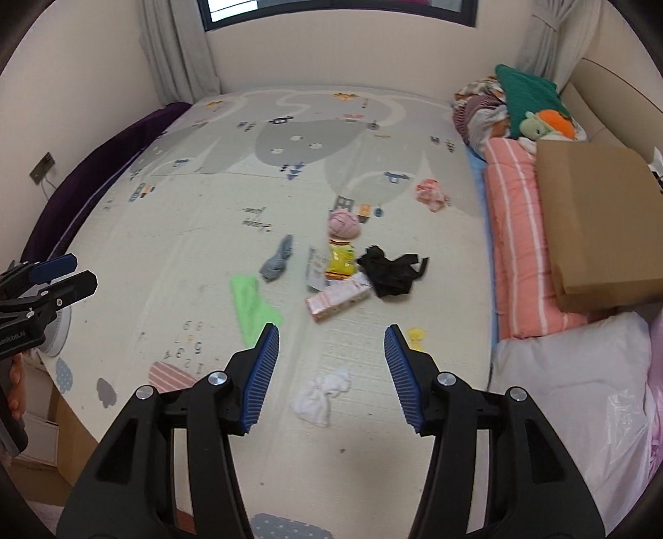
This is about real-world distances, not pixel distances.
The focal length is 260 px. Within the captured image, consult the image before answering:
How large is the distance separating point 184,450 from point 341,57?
1654 mm

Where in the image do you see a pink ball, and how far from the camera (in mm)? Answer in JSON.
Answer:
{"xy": [343, 224], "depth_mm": 562}

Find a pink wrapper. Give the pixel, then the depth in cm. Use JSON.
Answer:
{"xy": [431, 195], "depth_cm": 59.4}

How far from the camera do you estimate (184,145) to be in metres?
0.915

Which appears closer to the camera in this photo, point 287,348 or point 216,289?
point 287,348

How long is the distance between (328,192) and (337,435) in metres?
0.576

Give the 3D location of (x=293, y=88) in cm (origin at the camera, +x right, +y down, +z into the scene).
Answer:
(-21.2, -99.4, 115.9)

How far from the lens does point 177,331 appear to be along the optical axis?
1.618 feet

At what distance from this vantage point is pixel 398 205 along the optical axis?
2.090 feet

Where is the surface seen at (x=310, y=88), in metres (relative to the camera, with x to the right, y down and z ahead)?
(-0.111, -0.972, 1.141)

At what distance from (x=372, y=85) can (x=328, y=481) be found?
158.0cm

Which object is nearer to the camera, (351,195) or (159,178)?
(351,195)

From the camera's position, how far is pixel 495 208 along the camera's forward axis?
20.89 inches

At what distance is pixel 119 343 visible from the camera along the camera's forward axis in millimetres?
470

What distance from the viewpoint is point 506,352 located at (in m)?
0.367

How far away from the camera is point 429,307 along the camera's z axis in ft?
1.632

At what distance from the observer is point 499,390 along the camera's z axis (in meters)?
0.332

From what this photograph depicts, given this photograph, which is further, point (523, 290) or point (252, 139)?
point (252, 139)

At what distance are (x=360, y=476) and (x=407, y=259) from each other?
16.81 inches

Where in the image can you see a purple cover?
[95,183]

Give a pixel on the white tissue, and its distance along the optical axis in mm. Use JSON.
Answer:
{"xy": [321, 394], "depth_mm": 424}
